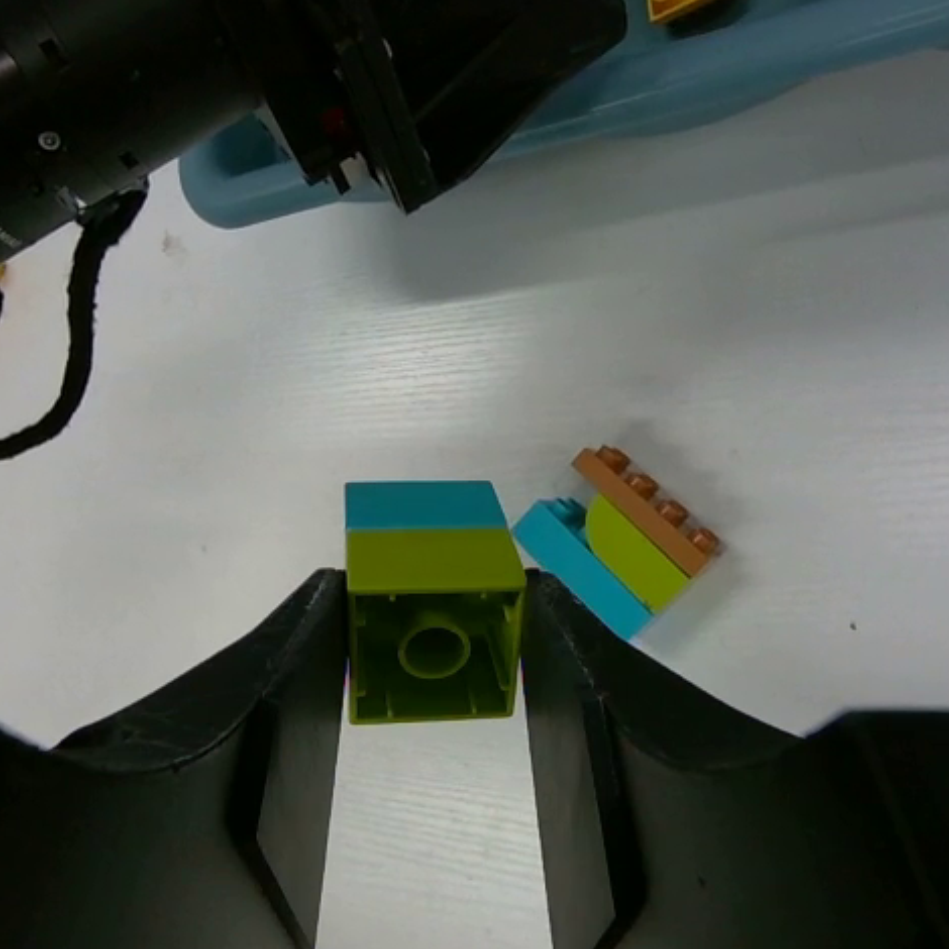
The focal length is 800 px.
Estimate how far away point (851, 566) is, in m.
0.29
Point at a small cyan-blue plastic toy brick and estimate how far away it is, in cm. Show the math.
Position in the image: (380, 505)
Endpoints: (346, 505), (499, 505)
Apparent size = 499 − 346 = 153 px
True size ≈ 3.1 cm
Depth = focal length × true size ÷ apparent size = 800 × 3.1 ÷ 153 = 16.2 cm
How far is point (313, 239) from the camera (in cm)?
41.2
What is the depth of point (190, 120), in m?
0.20
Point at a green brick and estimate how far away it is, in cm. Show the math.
Position in the image: (437, 596)
Endpoints: (435, 532), (438, 719)
Apparent size = √((438 − 435)² + (719 − 532)²) = 187 px
True size ≈ 3.5 cm
Depth = focal length × true size ÷ apparent size = 800 × 3.5 ÷ 187 = 15.0 cm
